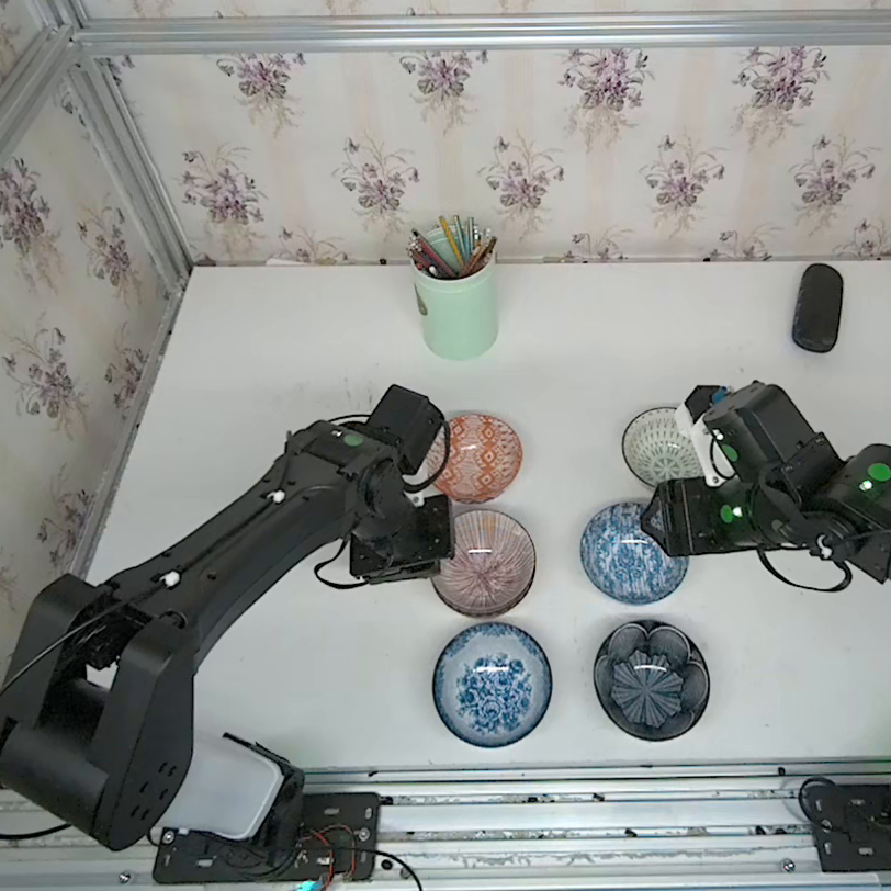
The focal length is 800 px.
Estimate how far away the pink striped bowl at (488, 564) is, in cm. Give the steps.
Opposite edges: (470, 615), (506, 512)
Real size: about 11.4 cm
Size in the image = sqrt((506 - 470)^2 + (615 - 512)^2) = 109 px
Distance from the camera = focal length * real size / size in the image = 800 * 11.4 / 109 = 83.7 cm
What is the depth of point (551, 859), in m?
0.74
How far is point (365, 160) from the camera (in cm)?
114.2
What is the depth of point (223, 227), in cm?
121.8
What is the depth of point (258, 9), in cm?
97.7
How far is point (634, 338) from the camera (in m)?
1.14
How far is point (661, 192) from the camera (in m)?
1.19
